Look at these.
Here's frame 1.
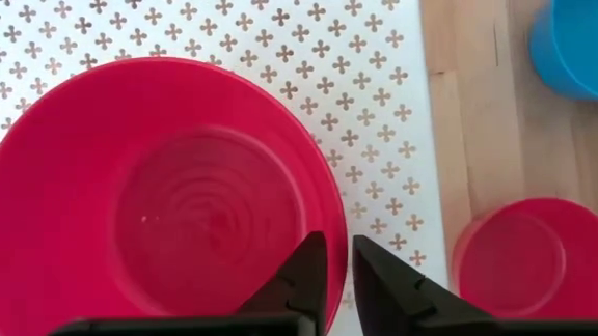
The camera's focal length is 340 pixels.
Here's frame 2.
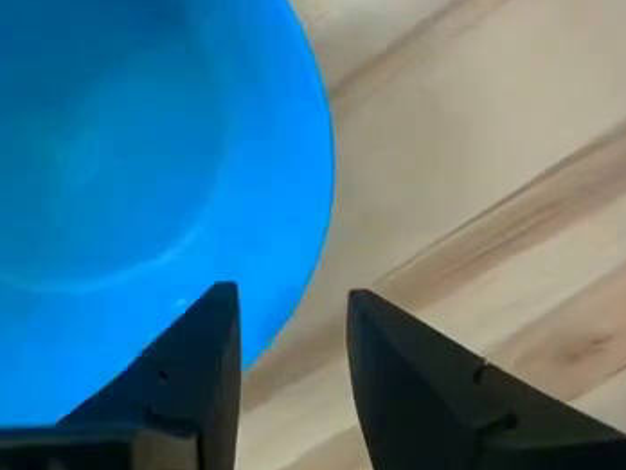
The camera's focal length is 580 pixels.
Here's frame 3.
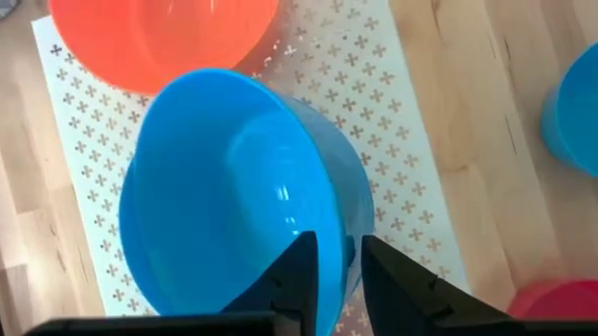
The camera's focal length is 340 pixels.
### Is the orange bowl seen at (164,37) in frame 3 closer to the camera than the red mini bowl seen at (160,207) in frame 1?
No.

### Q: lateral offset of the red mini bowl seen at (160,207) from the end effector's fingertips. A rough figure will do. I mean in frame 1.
8 cm left.

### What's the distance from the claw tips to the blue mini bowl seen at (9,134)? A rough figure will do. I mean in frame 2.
8 cm.

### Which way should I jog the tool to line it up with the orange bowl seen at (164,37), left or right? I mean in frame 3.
Left.

